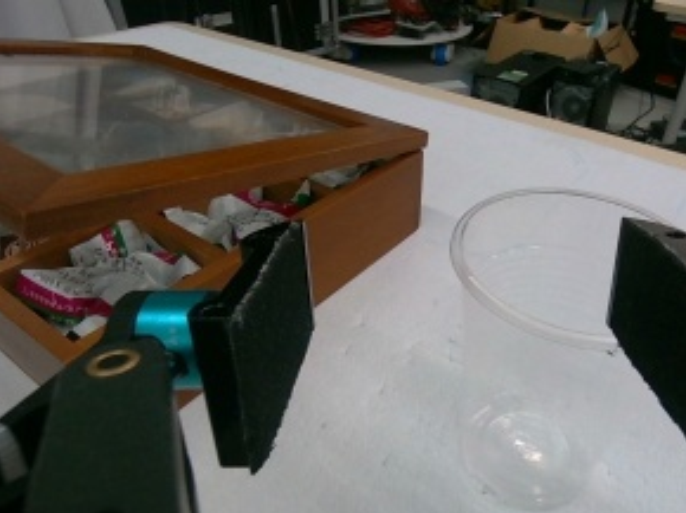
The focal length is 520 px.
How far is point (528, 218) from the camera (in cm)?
17.1
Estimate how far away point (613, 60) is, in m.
2.366
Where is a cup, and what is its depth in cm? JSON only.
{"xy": [533, 239], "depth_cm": 17.4}
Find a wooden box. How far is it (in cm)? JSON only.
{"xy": [60, 190], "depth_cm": 15.5}
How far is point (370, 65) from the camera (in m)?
2.742
